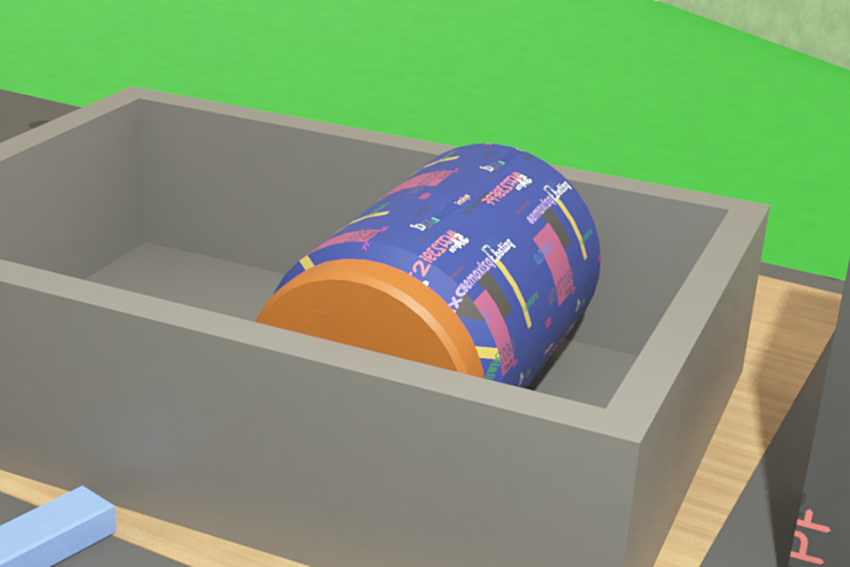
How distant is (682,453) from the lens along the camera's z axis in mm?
448

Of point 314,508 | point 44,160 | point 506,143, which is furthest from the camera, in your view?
point 506,143

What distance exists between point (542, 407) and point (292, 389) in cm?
7.8

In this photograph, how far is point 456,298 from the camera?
433 mm

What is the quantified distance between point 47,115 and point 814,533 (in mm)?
568

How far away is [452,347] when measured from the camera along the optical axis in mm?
421

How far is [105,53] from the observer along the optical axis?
13.386 feet

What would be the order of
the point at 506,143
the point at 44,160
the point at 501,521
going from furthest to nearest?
the point at 506,143
the point at 44,160
the point at 501,521

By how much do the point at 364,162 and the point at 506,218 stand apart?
4.81 inches

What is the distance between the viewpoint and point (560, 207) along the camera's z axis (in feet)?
1.677

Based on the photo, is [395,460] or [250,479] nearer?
[395,460]

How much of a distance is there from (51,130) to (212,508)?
0.213 meters

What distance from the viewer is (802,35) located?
175.97 inches

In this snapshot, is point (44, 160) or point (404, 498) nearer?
point (404, 498)

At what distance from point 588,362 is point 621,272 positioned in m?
0.040

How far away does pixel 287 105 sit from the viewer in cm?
370.2

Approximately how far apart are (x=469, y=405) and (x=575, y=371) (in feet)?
0.576

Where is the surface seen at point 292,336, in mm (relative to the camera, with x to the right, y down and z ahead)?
(-41, 16, 414)

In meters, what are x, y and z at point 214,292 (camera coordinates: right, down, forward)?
(-0.094, 0.004, 0.604)

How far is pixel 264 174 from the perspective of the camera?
0.609 meters

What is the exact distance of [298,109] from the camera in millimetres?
3679

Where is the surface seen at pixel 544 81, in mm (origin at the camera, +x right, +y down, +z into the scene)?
(356, -602, 4030)

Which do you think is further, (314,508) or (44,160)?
(44,160)
